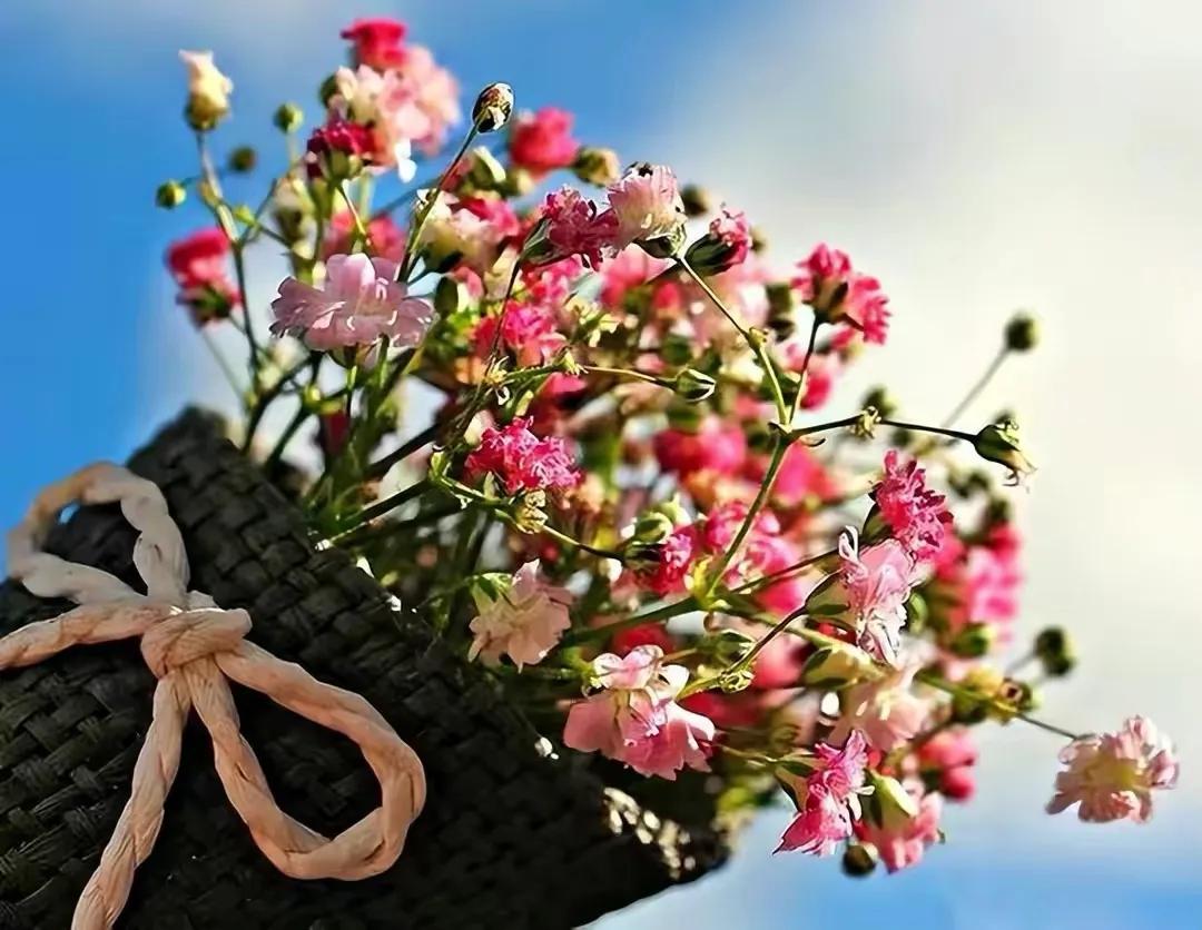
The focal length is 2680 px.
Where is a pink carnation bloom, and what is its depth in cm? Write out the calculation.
Pixel: (352, 306)
Endpoints: (272, 306), (433, 310)
Apparent size = √((433 − 272)² + (310 − 306)²) = 161 px
Actual size ≈ 1.1 cm
Depth = focal length × actual size / apparent size = 2680 × 1.1 / 161 = 18.3 cm
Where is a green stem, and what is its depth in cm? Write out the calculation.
Pixel: (747, 336)
Endpoints: (681, 256), (790, 424)
Apparent size = √((790 − 681)² + (424 − 256)²) = 200 px
Actual size ≈ 1.4 cm
Depth = focal length × actual size / apparent size = 2680 × 1.4 / 200 = 18.8 cm
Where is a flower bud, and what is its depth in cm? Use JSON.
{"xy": [205, 91], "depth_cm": 21.7}
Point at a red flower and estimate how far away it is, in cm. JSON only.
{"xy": [523, 459], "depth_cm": 17.6}
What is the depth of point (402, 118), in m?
0.203
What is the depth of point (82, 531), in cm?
19.0
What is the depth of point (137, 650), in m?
0.180
